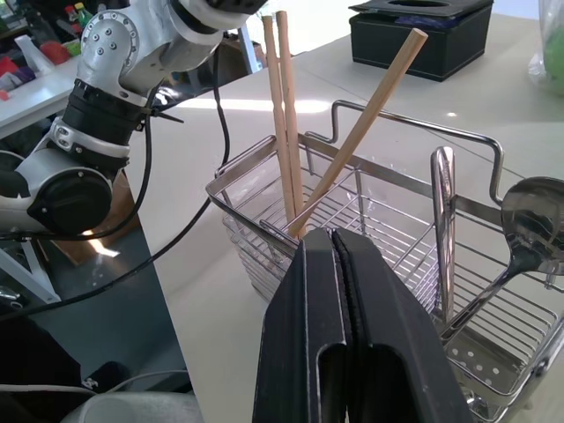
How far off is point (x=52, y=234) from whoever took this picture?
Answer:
30.0 cm
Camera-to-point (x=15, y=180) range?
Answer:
27.1 cm
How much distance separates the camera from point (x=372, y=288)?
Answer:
6.8 cm
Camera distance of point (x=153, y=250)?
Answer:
40.4 cm
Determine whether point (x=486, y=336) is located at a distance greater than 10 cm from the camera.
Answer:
Yes
